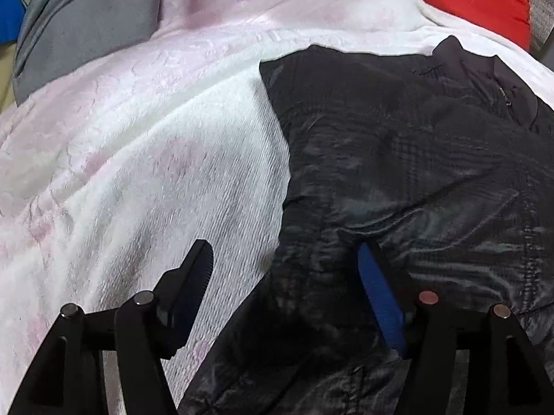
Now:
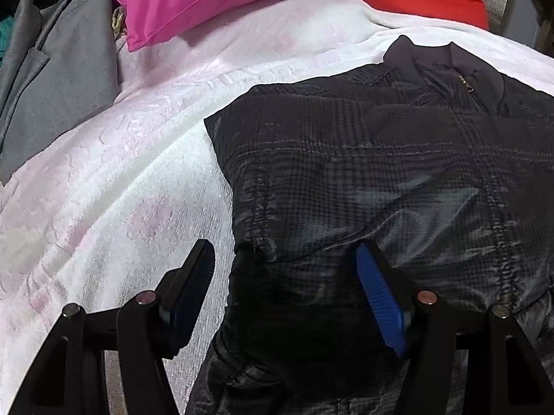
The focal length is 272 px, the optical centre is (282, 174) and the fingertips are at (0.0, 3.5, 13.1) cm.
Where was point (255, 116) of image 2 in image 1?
[325, 72]
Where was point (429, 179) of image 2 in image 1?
[480, 173]
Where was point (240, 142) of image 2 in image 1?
[311, 93]
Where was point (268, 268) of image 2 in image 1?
[328, 231]
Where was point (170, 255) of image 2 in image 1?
[199, 198]
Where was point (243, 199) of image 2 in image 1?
[311, 152]
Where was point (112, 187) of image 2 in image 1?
[142, 119]
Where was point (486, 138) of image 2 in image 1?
[526, 150]
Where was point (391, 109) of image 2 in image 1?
[448, 101]
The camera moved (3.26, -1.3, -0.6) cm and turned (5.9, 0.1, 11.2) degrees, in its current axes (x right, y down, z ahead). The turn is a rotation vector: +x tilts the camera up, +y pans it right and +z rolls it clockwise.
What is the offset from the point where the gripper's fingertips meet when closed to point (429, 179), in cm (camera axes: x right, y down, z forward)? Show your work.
In image 1: (480, 173)
Lens distortion: too large to triangulate
Depth ~ 13.8 cm
Right of the camera ~ 8.3 cm
Down from the camera ~ 0.3 cm
From the fingertips = (right, down, depth) - fingertips = (8.3, 0.3, 13.8) - (0.0, 3.5, 13.1) = (8.3, -3.2, 0.7) cm
Between the fingers? no
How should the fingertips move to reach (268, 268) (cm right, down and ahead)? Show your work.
In image 1: (328, 231)
Lens distortion: small
Without the rotation = (328, 231) rotated by (-5.9, -0.1, -11.2) degrees = (342, 250)
Parallax in x = 342 - 268 = 74 px
Pixels from centre = 342 - 282 = 60 px
Depth = (focal length * move right - pixels from centre * move ahead) / parallax = (272 * 3.26 - 60 * (-0.6)) / 74 = (886.72 - (-36)) / 74 = 922.72 / 74 = 12.5 cm
Right of the camera ~ -0.7 cm
Down from the camera ~ 4.5 cm
From the fingertips = (right, down, depth) - fingertips = (-0.7, 4.5, 12.5) - (0.0, 3.5, 13.1) = (-0.7, 1.0, -0.6) cm
Between the fingers? yes
